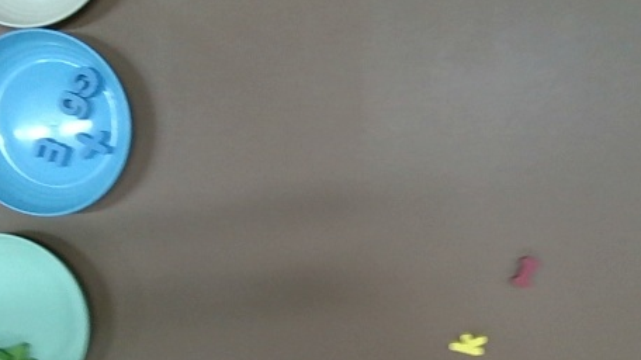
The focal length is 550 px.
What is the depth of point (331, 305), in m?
0.60
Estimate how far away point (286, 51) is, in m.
0.57
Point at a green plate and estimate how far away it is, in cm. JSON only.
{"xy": [21, 293], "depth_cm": 61.5}
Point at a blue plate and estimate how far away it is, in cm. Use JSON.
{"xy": [40, 108], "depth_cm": 59.2}
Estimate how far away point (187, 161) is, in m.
0.59
